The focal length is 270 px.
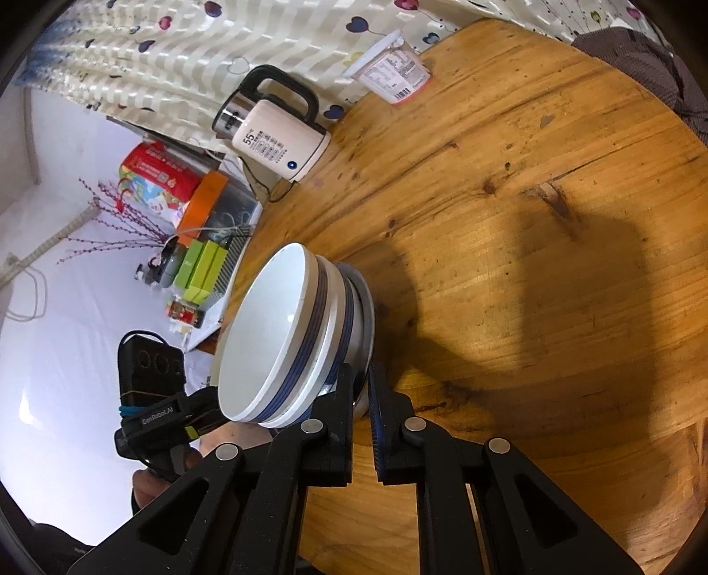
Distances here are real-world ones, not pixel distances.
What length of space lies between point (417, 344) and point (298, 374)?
7.5cm

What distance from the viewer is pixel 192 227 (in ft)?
2.410

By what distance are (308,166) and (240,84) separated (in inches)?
9.39

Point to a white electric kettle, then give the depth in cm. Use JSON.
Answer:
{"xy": [275, 137], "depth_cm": 45.1}

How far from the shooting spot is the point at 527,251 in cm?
12.0

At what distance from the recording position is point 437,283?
0.162 metres

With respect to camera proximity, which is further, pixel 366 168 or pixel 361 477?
pixel 366 168

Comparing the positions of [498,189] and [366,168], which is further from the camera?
[366,168]

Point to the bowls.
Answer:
(283, 336)

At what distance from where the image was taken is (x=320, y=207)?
0.364m

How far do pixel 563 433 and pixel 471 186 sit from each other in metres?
0.162

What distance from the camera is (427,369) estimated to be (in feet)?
0.473

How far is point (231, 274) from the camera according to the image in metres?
0.711

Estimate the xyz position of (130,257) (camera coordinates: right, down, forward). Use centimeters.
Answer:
(-111.7, -21.6, 100.9)

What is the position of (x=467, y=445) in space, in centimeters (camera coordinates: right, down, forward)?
(3.5, 4.5, 7.0)

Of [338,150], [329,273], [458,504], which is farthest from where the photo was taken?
[338,150]

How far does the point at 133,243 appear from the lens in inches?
34.45

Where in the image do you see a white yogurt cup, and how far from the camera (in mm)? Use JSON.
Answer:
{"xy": [394, 73], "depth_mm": 270}

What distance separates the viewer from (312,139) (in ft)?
1.582

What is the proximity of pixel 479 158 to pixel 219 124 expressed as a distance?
511 millimetres
